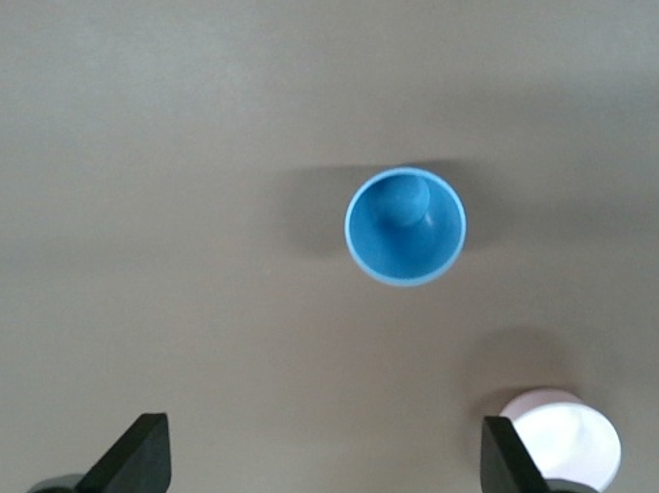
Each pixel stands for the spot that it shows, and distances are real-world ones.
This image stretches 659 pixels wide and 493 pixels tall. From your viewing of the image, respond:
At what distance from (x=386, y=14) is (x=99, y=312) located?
37.6 cm

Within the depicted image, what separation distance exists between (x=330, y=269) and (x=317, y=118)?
0.136 meters

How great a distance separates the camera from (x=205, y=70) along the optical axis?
0.444 m

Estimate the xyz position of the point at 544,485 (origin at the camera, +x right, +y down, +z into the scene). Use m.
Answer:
(0.048, 0.053, 0.114)

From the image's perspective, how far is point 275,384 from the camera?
0.529m

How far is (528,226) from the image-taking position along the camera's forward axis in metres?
0.465

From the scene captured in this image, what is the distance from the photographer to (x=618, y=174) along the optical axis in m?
0.447

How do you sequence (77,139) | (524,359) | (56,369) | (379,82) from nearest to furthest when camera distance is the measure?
(379,82) < (77,139) < (524,359) < (56,369)

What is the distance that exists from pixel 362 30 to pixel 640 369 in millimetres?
412

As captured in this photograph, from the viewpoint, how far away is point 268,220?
0.479m

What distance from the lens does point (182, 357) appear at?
0.526 meters

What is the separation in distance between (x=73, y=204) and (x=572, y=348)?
48.4 centimetres

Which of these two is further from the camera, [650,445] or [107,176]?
[650,445]

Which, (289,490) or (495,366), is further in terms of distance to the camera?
(289,490)

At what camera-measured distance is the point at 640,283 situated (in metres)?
0.474

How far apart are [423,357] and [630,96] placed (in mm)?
295

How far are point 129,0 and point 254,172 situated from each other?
16.8cm

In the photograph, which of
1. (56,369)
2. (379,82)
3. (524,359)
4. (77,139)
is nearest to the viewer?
(379,82)

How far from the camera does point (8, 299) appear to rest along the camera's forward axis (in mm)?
519

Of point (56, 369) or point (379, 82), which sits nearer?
point (379, 82)

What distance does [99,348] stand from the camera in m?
0.529

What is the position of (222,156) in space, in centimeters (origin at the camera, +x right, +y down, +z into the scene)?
(-9.2, -7.8, 46.5)

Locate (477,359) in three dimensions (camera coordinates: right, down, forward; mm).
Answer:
(144, 110, 507)
